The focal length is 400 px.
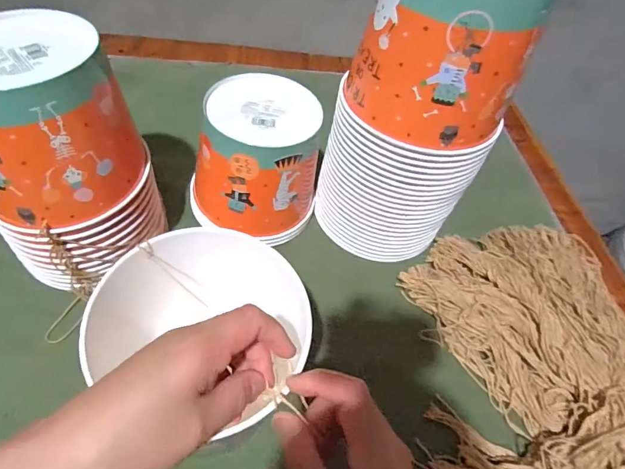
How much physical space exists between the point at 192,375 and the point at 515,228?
18.25 inches

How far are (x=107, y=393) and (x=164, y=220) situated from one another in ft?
0.998

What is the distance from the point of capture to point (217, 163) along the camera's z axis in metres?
0.417

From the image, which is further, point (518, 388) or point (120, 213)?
point (518, 388)

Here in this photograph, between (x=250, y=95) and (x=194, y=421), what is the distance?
35.2 cm

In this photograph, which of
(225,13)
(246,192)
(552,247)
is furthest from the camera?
(225,13)

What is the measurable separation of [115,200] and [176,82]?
1.339 ft

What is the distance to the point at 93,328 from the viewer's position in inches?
10.98

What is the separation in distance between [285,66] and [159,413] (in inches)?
29.31

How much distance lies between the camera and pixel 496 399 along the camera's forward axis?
1.411ft

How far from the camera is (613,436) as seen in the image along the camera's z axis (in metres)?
0.368

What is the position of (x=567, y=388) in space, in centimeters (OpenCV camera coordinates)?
(23.9, 14.5, 41.7)

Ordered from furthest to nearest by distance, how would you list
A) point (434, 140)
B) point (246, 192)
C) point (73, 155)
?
1. point (246, 192)
2. point (434, 140)
3. point (73, 155)

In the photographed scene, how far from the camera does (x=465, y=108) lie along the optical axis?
13.56 inches

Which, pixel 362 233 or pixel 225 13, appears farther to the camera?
pixel 225 13

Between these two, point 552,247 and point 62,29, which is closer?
point 62,29

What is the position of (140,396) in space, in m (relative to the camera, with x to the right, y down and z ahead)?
(-0.088, 0.082, 0.199)

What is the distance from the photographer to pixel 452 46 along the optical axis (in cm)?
30.9

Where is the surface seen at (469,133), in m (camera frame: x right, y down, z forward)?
(0.138, -0.092, 0.367)

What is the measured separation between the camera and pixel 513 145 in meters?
0.713

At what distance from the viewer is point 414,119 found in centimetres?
35.7

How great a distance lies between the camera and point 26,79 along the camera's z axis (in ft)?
0.912

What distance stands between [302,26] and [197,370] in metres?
0.746
